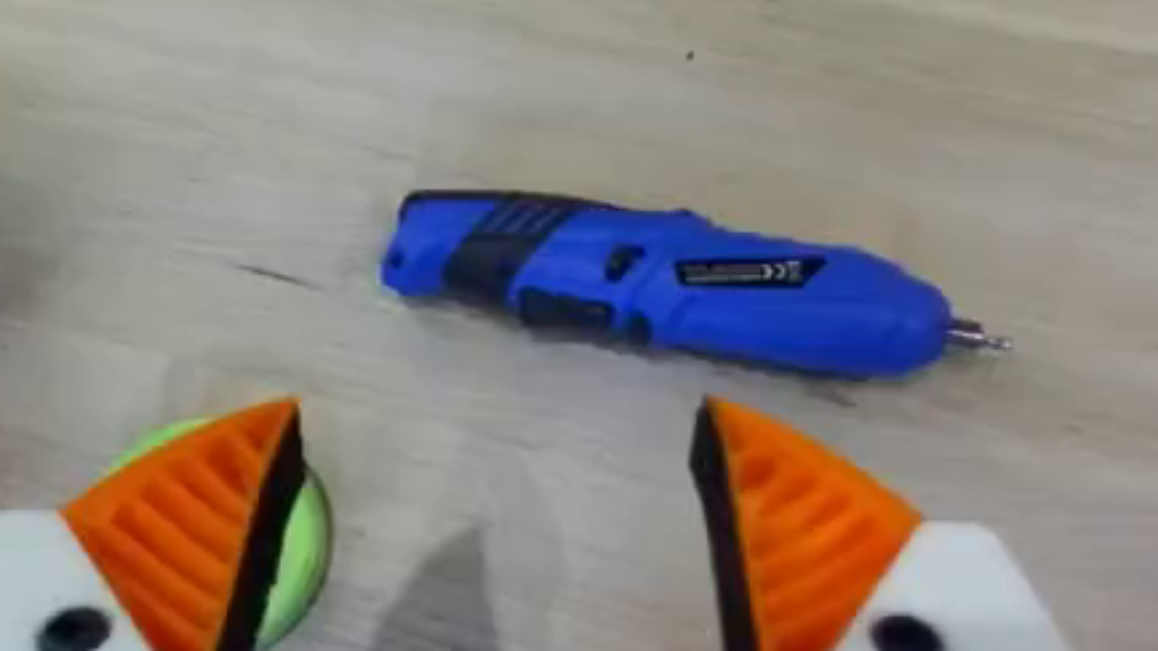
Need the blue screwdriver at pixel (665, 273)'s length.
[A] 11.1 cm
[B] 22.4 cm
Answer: [B]
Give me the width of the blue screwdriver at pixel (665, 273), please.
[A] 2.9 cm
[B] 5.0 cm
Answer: [B]
